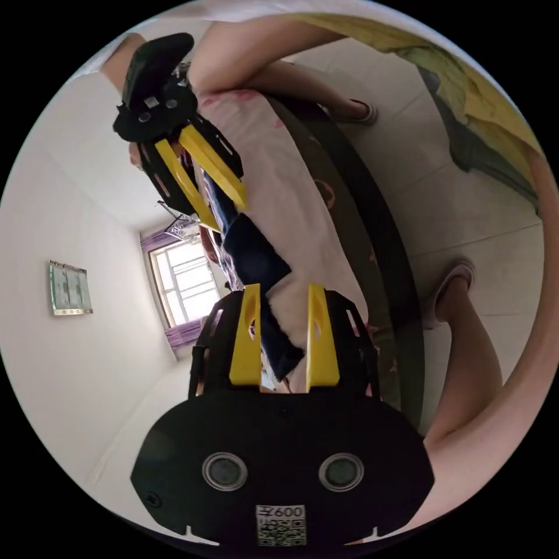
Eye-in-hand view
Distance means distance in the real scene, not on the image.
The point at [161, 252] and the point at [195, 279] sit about 190 cm from each other.
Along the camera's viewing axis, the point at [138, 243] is 487 cm out.
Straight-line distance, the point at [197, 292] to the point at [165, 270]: 163 cm.
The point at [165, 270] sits 560 cm from the camera.
